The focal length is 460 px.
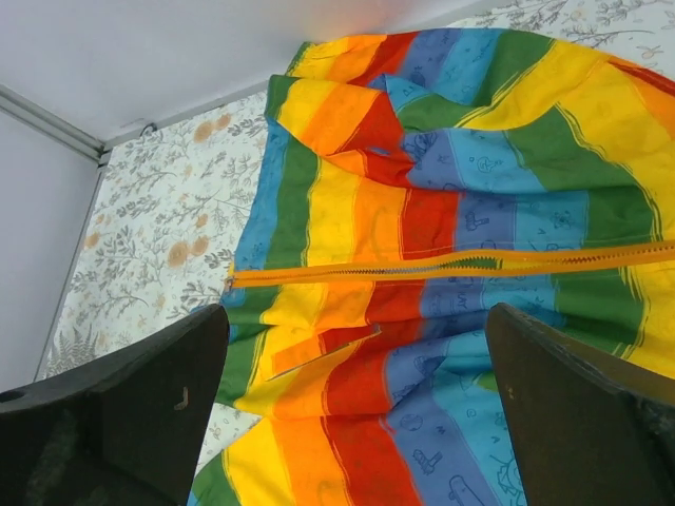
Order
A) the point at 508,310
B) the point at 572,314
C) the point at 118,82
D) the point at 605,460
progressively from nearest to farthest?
the point at 605,460 → the point at 508,310 → the point at 572,314 → the point at 118,82

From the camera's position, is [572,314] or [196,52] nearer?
[572,314]

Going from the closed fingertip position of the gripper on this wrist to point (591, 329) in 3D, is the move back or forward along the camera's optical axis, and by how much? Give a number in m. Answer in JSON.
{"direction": "forward", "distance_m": 0.168}

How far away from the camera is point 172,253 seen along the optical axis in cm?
63.1

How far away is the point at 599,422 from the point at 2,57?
893 millimetres

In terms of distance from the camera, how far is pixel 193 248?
0.61m

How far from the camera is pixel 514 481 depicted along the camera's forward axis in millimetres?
321

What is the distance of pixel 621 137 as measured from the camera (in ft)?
1.20

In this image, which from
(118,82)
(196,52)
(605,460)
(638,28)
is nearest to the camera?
(605,460)

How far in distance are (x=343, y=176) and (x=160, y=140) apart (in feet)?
1.30

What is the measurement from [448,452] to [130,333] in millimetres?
453

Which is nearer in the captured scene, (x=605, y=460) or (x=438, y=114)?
(x=605, y=460)

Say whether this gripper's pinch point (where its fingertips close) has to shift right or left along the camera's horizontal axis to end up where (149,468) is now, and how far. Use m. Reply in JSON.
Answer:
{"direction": "left", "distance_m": 0.046}

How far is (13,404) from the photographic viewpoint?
0.07 metres

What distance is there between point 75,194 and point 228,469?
654 mm

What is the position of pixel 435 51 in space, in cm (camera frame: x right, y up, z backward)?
(11.1, 22.9, -51.3)

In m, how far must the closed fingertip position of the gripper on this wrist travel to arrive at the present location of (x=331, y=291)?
0.31

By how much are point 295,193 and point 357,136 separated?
3.89 inches

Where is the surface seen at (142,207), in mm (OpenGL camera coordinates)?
(-298, 70, -714)

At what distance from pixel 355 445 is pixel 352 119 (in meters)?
0.33

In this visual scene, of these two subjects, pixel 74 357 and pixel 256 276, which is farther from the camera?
pixel 74 357

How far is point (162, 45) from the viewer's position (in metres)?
0.65

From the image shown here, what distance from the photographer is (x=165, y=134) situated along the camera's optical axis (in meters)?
0.76

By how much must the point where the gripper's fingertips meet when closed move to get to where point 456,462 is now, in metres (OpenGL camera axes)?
(0.086, -0.143, -0.199)

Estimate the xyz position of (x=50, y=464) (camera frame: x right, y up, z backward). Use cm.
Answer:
(-4.2, -3.1, -6.7)

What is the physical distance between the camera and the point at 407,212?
1.468 feet

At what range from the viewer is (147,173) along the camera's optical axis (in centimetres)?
74.3
